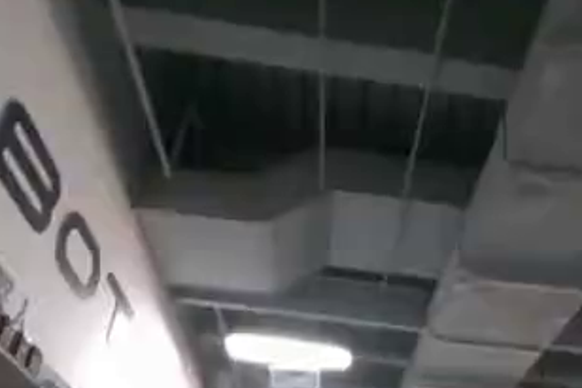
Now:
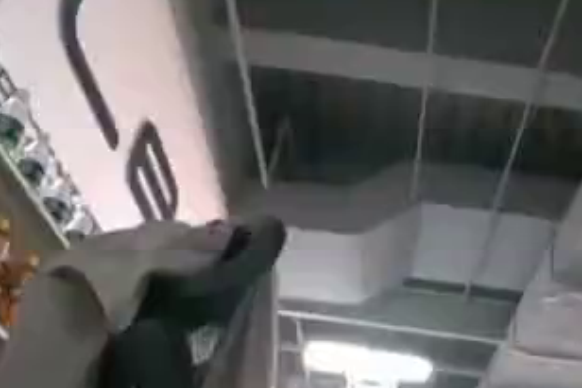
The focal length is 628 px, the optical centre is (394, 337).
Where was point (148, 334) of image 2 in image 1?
moved
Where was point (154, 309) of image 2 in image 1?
moved
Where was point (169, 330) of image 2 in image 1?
moved
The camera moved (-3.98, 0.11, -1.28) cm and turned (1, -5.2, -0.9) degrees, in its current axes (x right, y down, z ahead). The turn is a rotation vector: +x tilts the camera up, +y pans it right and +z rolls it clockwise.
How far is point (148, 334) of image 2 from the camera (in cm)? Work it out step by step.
Same point in image 1: it moved, so can't triangulate
Depth by eye ≈ 42.8 cm
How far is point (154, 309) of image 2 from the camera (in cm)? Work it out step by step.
Same point in image 1: it moved, so can't triangulate
Depth by eye ≈ 46.6 cm
